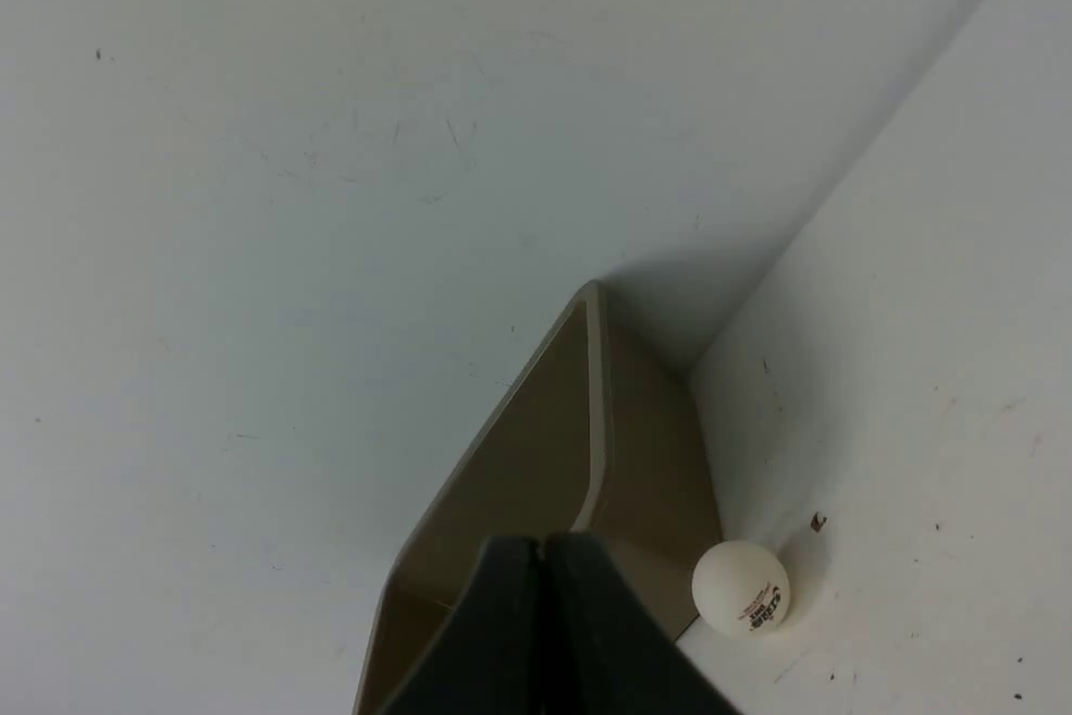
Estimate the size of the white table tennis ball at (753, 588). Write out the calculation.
Actual span ≈ 4.0 cm
Opposite edges: (692, 588), (789, 588)
Span in pixels = 789 − 692 = 97 px
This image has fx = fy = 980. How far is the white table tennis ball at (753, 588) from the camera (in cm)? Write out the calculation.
Depth = focal length × actual span ÷ span in pixels = 980 × 4.0 ÷ 97 = 40.4 cm
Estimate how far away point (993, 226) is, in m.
0.418
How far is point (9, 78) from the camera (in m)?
0.562
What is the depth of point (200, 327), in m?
0.640
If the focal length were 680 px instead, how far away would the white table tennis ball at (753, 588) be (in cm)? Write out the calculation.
Depth = focal length × actual span ÷ span in pixels = 680 × 4.0 ÷ 97 = 28.0 cm
